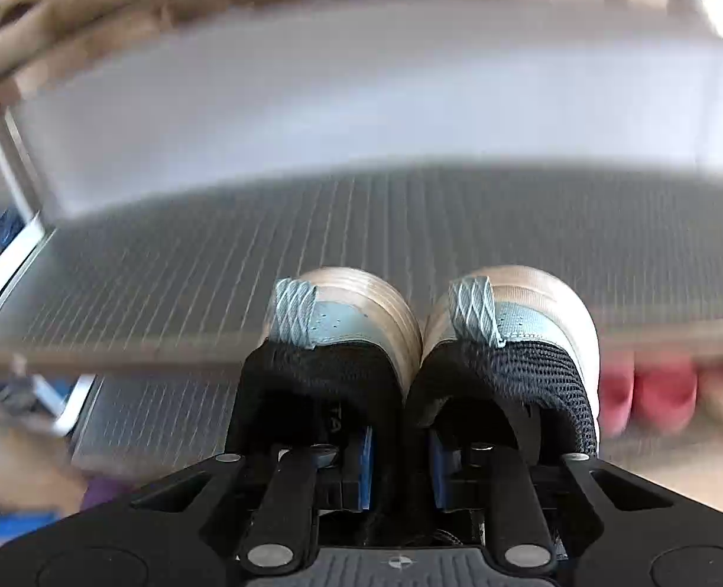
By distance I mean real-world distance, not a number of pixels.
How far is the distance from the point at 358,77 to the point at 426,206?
18.0 centimetres

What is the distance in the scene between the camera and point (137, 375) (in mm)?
343

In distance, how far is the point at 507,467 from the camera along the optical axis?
0.076 metres

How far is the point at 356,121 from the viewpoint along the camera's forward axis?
516 millimetres

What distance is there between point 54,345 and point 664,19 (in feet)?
2.620

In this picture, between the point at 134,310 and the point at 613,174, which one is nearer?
the point at 134,310

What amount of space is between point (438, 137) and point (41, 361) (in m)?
0.528

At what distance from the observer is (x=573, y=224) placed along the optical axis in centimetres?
43.1

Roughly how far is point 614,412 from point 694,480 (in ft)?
0.611

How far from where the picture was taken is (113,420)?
2.039 feet

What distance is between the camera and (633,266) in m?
0.373

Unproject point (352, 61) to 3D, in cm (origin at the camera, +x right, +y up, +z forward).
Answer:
(-1.6, 27.2, 46.4)

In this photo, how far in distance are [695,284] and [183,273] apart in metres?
0.523

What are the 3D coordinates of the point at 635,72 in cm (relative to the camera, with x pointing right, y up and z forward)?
(33.7, 29.1, 42.5)

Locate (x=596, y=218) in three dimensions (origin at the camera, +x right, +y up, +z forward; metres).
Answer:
(0.259, 0.087, 0.434)

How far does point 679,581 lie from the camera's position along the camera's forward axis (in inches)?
1.52

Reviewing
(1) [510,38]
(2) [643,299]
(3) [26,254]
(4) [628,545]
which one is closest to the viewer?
(4) [628,545]

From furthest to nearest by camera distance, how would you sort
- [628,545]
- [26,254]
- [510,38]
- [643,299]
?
[26,254], [510,38], [643,299], [628,545]

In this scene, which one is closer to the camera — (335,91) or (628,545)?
(628,545)

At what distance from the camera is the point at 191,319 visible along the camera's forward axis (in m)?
0.371

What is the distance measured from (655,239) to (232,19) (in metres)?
0.542

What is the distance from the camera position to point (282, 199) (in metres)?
0.503

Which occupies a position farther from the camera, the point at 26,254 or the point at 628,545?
the point at 26,254
